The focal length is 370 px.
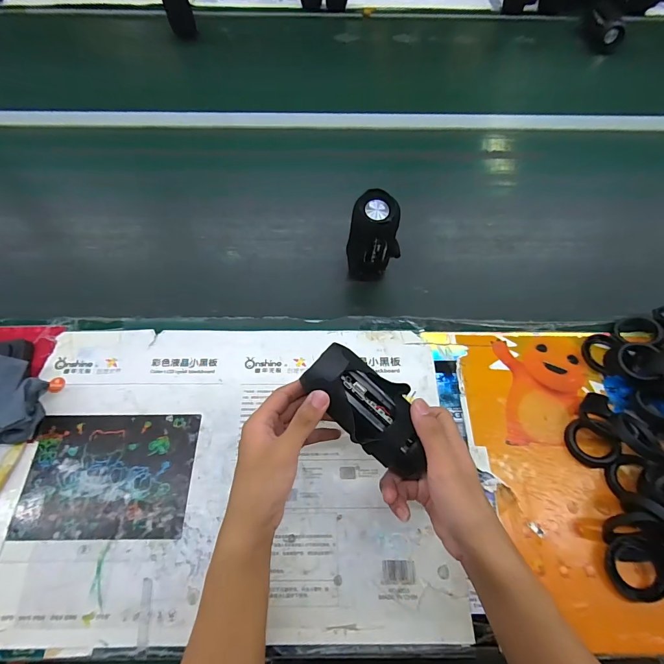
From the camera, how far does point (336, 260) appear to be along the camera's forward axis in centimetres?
64.2

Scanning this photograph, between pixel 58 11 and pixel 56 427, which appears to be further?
pixel 58 11

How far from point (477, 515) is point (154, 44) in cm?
169.0

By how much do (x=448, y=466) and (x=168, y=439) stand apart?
35.0 centimetres

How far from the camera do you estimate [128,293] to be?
70.1cm

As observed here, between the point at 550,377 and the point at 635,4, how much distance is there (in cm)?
140.0

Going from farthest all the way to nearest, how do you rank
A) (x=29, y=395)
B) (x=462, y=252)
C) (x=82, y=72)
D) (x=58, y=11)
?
(x=82, y=72)
(x=58, y=11)
(x=462, y=252)
(x=29, y=395)

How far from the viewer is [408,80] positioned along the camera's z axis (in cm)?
119.4

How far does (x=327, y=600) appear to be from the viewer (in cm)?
39.8

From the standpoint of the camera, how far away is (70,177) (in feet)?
3.790

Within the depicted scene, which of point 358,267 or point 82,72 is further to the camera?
point 82,72

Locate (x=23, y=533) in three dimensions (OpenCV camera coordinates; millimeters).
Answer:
(-357, 234, 424)

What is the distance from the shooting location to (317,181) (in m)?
1.020

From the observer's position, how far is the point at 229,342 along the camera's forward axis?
0.550 metres

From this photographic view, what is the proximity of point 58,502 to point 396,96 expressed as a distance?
138.8cm

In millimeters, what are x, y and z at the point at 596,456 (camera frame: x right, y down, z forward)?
(343, 161, 474)

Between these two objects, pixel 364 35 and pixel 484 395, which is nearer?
pixel 484 395

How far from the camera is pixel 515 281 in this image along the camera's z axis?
70.0cm

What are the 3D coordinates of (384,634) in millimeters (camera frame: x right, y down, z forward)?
(55, 318, 385)

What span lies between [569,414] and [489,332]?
0.150m

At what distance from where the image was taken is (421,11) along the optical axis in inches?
42.63

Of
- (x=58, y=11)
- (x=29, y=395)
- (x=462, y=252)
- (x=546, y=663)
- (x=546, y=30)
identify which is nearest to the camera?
(x=546, y=663)

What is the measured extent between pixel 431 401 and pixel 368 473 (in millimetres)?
130
